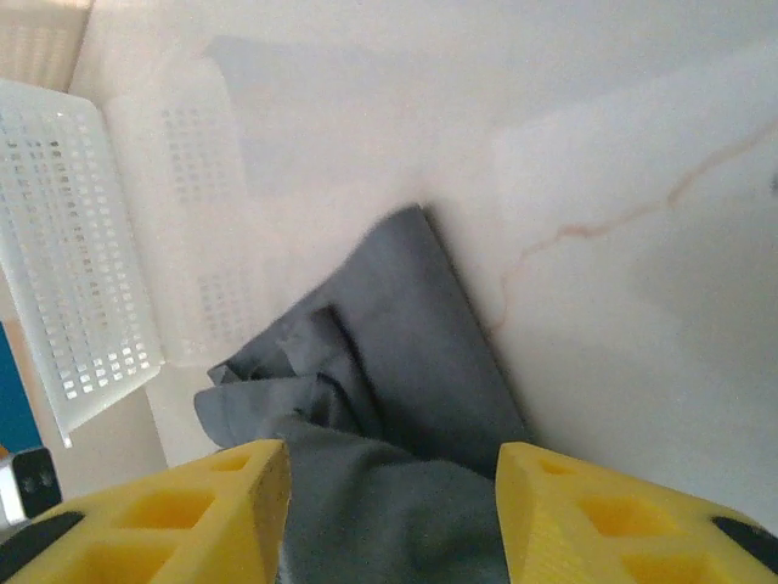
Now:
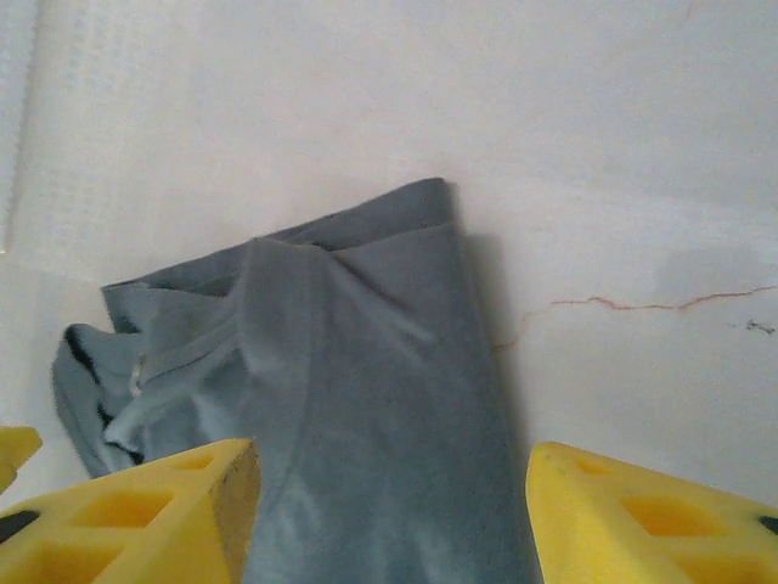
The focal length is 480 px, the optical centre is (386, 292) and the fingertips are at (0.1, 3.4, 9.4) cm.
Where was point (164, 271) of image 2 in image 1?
[246, 347]
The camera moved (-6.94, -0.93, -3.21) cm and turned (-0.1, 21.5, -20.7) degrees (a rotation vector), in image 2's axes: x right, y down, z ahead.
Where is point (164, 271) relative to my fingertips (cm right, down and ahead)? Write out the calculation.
Same point in image 1: (246, 347)
Lens distortion: small
Corrected for the turn = (246, 347) rotated by (0.1, -21.5, 20.7) degrees = (5, 256)
Disparity in x = 5 − 164 = -159 px
Pixels from centre = 5 − 386 = -381 px
Depth = (focal length × move right − pixels from centre × move ahead) ÷ disparity = (480 × (-6.94) − (-381) × (-3.21)) ÷ (-159) = (-3331.2 − 1223.01) ÷ (-159) = -4554.21 ÷ (-159) = 28.6 cm
Right of the camera = (x − centre x) × depth ÷ focal length = (164 − 386) × 28.6 ÷ 480 = -13.2 cm
Down from the camera = (y − centre y) × depth ÷ focal length = (271 − 292) × 28.6 ÷ 480 = -1.3 cm
Offset = (right, down, depth) − fingertips = (-13.2, -1.3, 28.6) − (0.1, 3.4, 9.4) = (-13.3, -4.7, 19.2) cm
Between the fingers? no
